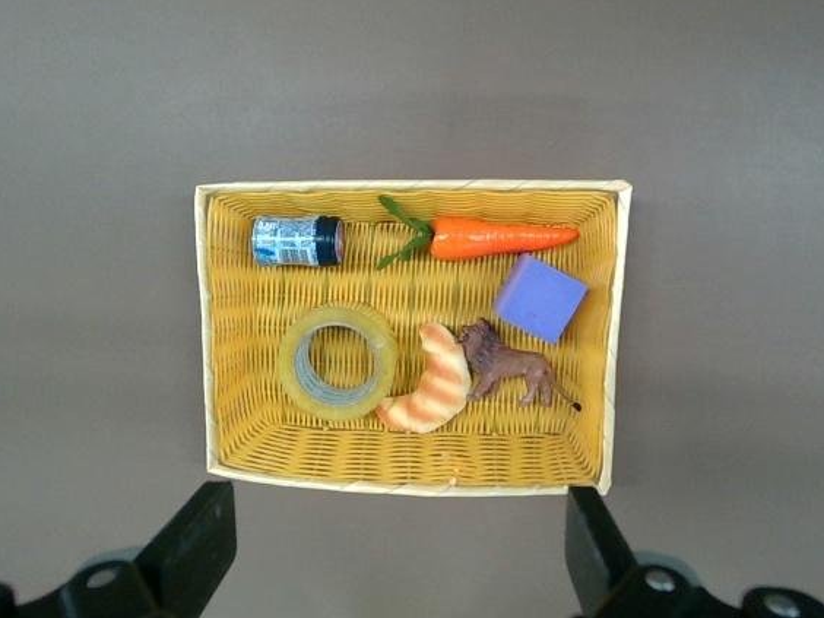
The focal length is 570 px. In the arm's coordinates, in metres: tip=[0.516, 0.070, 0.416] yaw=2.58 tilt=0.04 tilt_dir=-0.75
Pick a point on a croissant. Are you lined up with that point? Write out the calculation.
Croissant: at (421, 411)
Spot straight below the gripper: (445, 307)
Gap right in the picture ≈ -0.023 m
Gap up in the picture ≈ -0.098 m
Picture right, in the arm's axes = (cos(yaw), sin(yaw)) = (cos(2.58), sin(2.58)) = (-0.846, 0.533)
Picture up, in the arm's axes = (-sin(yaw), cos(yaw)) = (-0.533, -0.846)
Move = gap right * picture right + gap up * picture up = -0.023 * (-0.846, 0.533) + (-0.098) * (-0.533, -0.846) = (0.072, 0.071) m
Target = tip + move = (0.516, 0.070) + (0.072, 0.071) = (0.588, 0.141) m
Distance to move = sqrt(0.072^2 + 0.071^2) = 0.101 m
Lined up (within 0.02 m)? 0.101 >= 0.02, so no
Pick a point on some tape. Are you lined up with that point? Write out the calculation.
Tape: at (327, 401)
Spot straight below the gripper: (445, 307)
Gap right in the picture ≈ -0.114 m
Gap up in the picture ≈ -0.087 m
Picture right, in the arm's axes = (cos(yaw), sin(yaw)) = (cos(2.58), sin(2.58)) = (-0.846, 0.533)
Picture up, in the arm's axes = (-sin(yaw), cos(yaw)) = (-0.533, -0.846)
Move = gap right * picture right + gap up * picture up = -0.114 * (-0.846, 0.533) + (-0.087) * (-0.533, -0.846) = (0.143, 0.013) m
Target = tip + move = (0.516, 0.070) + (0.143, 0.013) = (0.659, 0.083) m
Distance to move = sqrt(0.143^2 + 0.013^2) = 0.144 m
Lined up (within 0.02 m)? 0.144 >= 0.02, so no
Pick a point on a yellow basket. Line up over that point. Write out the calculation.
Yellow basket: at (500, 447)
Spot straight below the gripper: (445, 307)
Gap right in the picture ≈ 0.056 m
Gap up in the picture ≈ -0.141 m
Picture right, in the arm's axes = (cos(yaw), sin(yaw)) = (cos(2.58), sin(2.58)) = (-0.846, 0.533)
Picture up, in the arm's axes = (-sin(yaw), cos(yaw)) = (-0.533, -0.846)
Move = gap right * picture right + gap up * picture up = 0.056 * (-0.846, 0.533) + (-0.141) * (-0.533, -0.846) = (0.028, 0.149) m
Target = tip + move = (0.516, 0.070) + (0.028, 0.149) = (0.544, 0.219) m
Distance to move = sqrt(0.028^2 + 0.149^2) = 0.152 m
Lined up before moving (within 0.02 m)? 0.152 >= 0.02, so no
